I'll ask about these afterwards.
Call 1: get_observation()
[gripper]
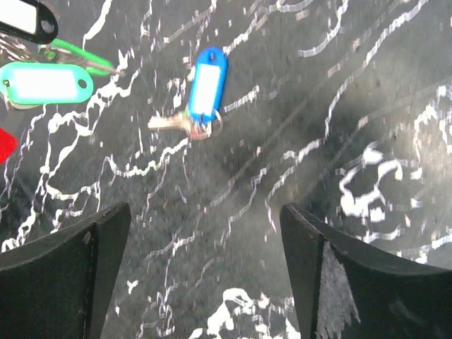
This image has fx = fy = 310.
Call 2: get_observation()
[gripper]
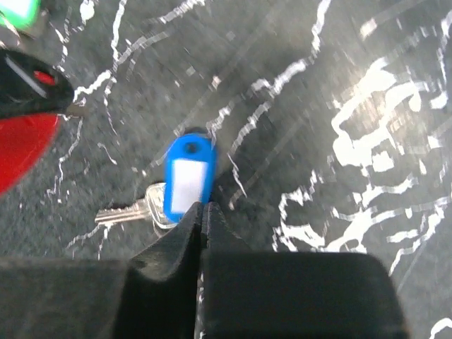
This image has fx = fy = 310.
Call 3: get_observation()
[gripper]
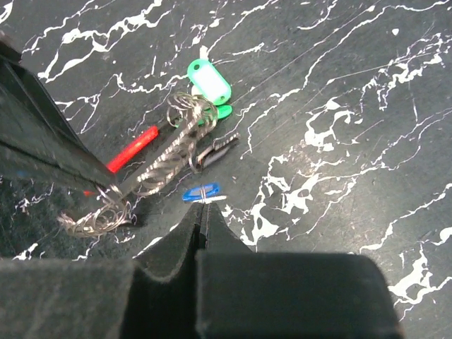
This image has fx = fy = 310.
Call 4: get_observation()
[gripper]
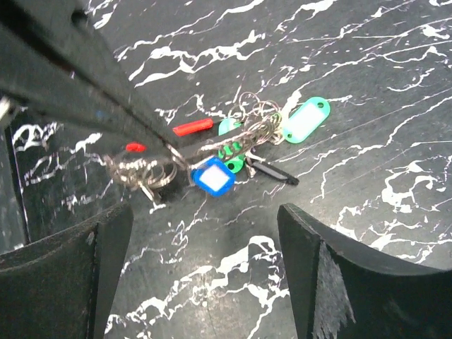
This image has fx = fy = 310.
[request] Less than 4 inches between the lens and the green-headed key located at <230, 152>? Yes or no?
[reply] no
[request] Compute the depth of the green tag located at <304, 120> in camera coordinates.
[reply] approx. 10.5 inches
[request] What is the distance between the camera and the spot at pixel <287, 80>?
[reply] approx. 11.1 inches
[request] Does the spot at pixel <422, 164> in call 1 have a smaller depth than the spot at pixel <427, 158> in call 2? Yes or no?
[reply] no
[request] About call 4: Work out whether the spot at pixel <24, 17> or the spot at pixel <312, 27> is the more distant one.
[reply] the spot at pixel <312, 27>
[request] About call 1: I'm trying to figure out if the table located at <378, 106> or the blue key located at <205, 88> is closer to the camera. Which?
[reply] the table
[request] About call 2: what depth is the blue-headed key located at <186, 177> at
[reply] approx. 5.7 inches
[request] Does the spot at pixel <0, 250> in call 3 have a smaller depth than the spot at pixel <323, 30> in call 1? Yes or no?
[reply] no
